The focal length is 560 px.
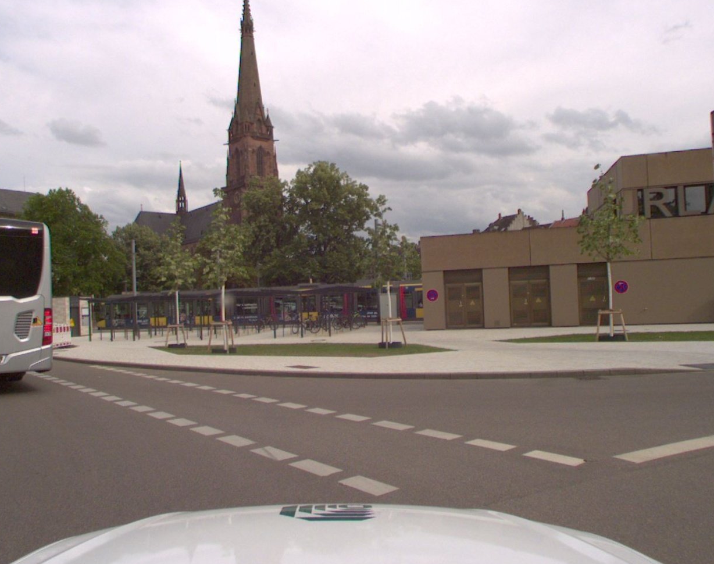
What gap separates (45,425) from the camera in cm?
695

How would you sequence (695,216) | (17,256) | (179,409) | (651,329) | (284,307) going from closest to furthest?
(179,409), (17,256), (651,329), (695,216), (284,307)

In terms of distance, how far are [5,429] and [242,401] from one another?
3191 mm

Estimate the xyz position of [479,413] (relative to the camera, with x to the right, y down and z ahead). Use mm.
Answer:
(1521, 1640, 7240)

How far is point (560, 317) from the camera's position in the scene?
26.6 m

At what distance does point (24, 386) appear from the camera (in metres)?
11.0

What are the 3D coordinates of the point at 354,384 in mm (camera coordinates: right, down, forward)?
(-84, 1887, 10451)

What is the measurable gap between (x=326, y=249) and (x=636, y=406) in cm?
7090

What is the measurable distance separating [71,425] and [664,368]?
10604 millimetres

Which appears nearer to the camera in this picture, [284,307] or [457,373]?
[457,373]

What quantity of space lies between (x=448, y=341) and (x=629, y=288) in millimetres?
9347

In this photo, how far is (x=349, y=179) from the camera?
244 ft

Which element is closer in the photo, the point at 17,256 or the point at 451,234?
the point at 17,256

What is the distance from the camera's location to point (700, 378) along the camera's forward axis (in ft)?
33.5

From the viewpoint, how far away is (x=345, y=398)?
866cm

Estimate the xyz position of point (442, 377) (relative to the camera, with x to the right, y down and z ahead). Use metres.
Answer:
(1.65, 1.89, 11.42)

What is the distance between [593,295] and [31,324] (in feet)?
77.5

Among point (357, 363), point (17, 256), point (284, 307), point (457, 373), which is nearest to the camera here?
point (17, 256)

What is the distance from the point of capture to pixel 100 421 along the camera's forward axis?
23.6ft

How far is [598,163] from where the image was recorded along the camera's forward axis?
19518mm

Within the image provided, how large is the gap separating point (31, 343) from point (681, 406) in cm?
1021

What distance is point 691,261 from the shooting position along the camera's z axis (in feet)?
83.6

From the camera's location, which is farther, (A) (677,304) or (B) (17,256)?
(A) (677,304)
